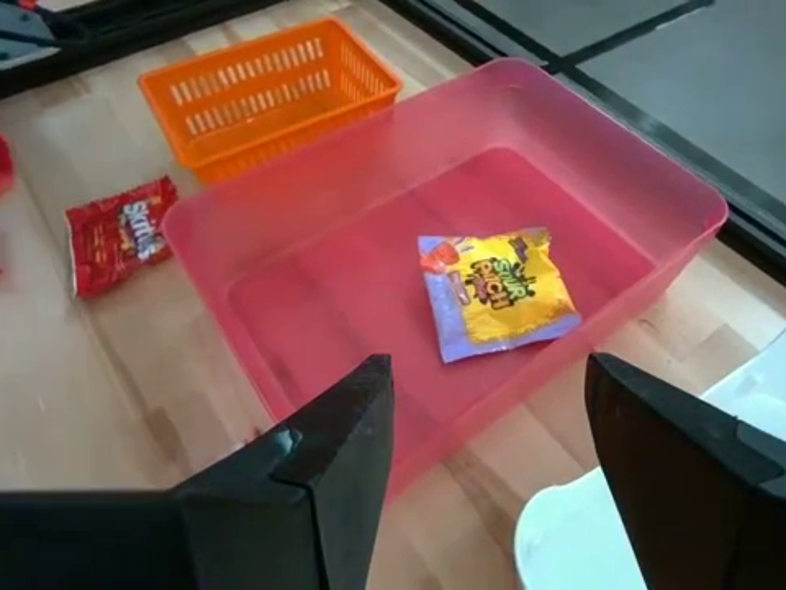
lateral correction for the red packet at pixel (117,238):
left
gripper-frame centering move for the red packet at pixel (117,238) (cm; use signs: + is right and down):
-23.0, 3.3
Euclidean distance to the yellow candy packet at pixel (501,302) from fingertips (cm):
20.2
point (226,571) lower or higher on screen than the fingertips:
lower
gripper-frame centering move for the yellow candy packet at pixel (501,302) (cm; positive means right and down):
1.6, 5.9
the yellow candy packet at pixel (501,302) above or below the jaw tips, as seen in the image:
above
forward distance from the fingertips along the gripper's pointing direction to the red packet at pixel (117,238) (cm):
23.7
